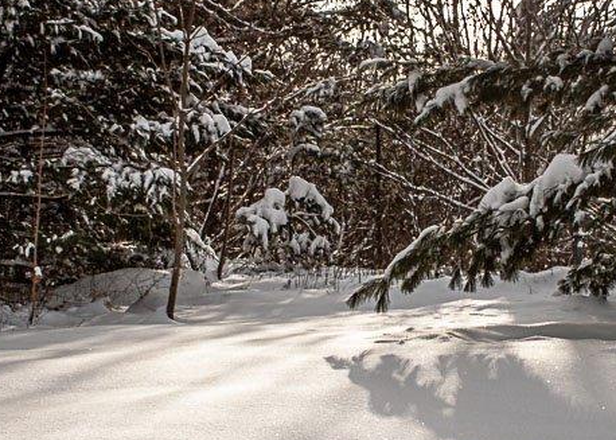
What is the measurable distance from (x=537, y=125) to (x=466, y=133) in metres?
3.11

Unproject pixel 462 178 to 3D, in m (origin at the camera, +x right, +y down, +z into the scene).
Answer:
(2.03, -0.55, 7.74)

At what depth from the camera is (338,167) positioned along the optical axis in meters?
9.87

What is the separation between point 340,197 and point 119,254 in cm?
546

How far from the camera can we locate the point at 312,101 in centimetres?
916

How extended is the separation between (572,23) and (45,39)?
5.76 meters

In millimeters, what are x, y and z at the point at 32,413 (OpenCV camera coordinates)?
(-833, 596, 1917)

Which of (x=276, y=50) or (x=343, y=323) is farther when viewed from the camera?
(x=276, y=50)

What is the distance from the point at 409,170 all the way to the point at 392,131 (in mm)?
3019

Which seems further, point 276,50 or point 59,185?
point 276,50

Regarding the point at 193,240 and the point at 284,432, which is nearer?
the point at 284,432

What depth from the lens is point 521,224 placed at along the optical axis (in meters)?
2.94

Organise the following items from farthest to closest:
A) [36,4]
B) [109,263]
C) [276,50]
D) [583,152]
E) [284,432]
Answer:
[276,50], [109,263], [36,4], [583,152], [284,432]

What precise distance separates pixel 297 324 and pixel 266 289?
320 centimetres

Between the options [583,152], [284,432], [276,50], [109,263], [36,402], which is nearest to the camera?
[284,432]

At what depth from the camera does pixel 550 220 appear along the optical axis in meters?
2.90

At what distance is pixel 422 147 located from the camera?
853cm

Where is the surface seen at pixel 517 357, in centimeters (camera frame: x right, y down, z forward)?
(85, 56, 233)

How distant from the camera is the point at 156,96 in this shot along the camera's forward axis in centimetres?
723

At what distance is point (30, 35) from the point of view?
6.60 m

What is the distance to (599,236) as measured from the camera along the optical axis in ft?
22.3

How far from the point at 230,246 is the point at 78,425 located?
968 cm

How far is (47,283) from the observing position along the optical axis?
22.9ft
